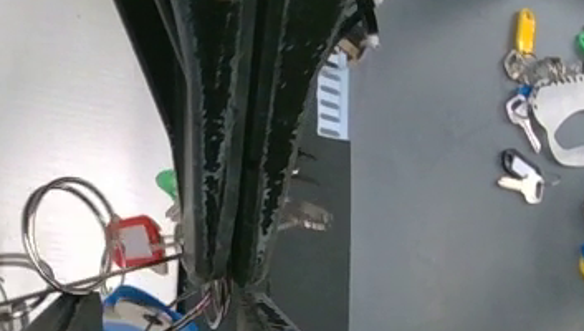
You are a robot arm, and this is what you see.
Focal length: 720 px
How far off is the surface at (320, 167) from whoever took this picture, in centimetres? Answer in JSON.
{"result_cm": 51.9}
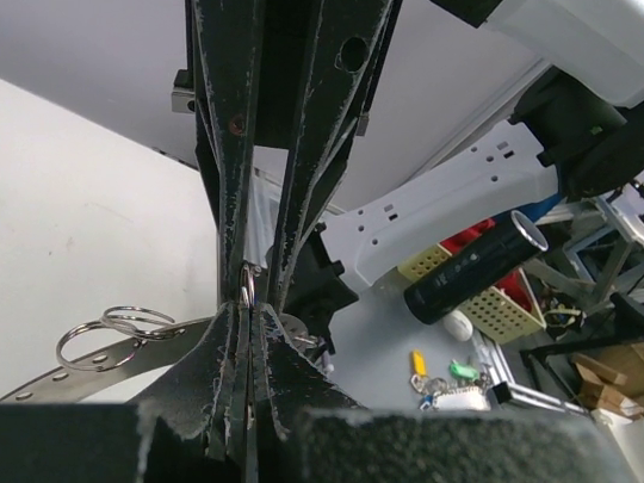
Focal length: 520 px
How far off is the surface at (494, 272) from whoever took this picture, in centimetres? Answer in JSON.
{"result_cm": 77.7}
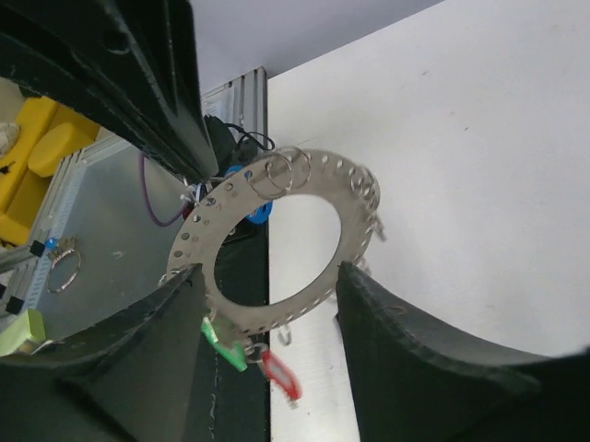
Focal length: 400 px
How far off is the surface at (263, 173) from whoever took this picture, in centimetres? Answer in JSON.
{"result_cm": 18.4}
